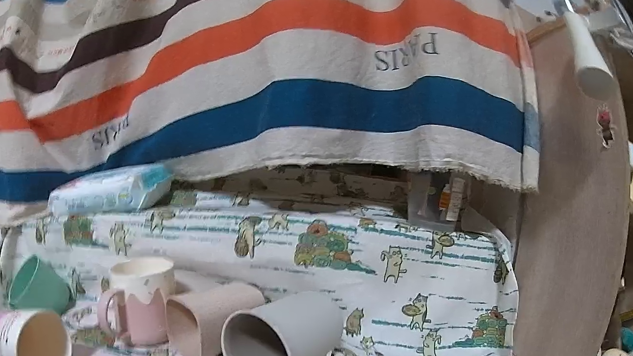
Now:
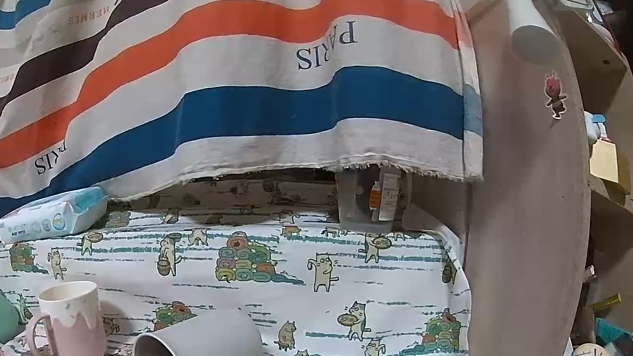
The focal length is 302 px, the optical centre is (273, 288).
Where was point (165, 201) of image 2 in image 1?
[231, 184]
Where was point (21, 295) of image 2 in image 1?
[74, 270]
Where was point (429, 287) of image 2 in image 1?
[482, 285]
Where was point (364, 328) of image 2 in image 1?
[425, 319]
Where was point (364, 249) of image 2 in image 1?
[431, 245]
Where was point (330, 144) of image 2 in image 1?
[408, 145]
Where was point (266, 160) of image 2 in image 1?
[349, 154]
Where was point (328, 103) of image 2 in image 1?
[408, 106]
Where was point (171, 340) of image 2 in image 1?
[271, 318]
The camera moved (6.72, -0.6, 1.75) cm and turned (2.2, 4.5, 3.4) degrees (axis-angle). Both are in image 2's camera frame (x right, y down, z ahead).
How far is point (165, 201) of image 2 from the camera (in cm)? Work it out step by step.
Same point in image 1: (231, 184)
Lens distortion: too large to triangulate
Depth by eye ≈ 50.9 cm
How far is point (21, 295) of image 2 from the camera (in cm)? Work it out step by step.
Same point in image 1: (74, 270)
Lens distortion: too large to triangulate
Depth by eye ≈ 39.4 cm
